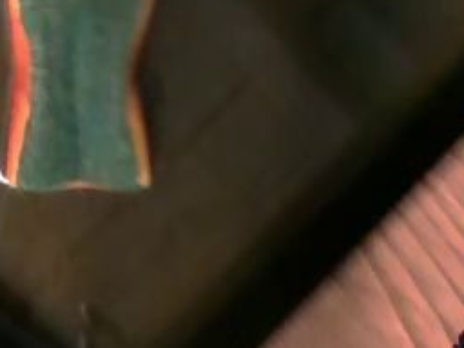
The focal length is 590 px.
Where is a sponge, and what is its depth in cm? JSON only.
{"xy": [78, 67], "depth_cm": 21.7}
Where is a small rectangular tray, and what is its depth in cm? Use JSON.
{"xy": [385, 153], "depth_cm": 27.2}
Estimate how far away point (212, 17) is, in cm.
24.6
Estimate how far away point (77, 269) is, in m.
0.258
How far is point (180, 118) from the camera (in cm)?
25.3
